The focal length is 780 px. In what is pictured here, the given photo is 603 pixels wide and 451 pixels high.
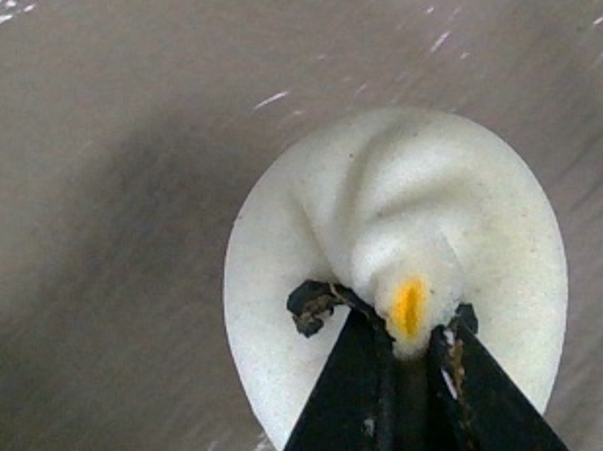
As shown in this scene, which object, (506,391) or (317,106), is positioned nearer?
(506,391)

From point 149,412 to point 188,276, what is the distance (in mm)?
27

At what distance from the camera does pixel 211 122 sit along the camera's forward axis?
16.4 cm

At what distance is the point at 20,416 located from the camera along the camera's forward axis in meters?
0.14

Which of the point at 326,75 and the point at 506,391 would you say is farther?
the point at 326,75

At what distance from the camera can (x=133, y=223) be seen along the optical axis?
15.7 centimetres

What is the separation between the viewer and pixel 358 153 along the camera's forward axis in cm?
10.2

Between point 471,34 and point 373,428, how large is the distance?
0.12m

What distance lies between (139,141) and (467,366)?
0.10m

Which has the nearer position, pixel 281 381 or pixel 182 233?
pixel 281 381

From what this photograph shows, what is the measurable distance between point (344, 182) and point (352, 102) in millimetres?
73

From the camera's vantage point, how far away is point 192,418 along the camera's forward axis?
14.8 centimetres

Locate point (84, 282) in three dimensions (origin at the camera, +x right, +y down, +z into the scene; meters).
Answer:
(-0.042, 0.011, 0.152)

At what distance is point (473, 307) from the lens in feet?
0.32

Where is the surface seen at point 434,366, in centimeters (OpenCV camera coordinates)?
(1.4, 1.5, 8.5)

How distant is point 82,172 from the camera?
158mm

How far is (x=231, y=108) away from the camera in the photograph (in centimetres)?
16.5

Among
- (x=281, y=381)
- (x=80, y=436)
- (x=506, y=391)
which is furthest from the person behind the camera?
(x=80, y=436)

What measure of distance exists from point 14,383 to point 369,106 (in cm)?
9.0

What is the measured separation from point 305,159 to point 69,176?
0.231 ft

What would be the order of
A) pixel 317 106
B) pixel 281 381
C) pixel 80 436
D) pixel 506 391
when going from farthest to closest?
pixel 317 106 → pixel 80 436 → pixel 281 381 → pixel 506 391

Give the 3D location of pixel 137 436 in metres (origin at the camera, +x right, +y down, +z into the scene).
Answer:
(-0.030, 0.038, 0.145)

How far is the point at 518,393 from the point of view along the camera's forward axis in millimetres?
81
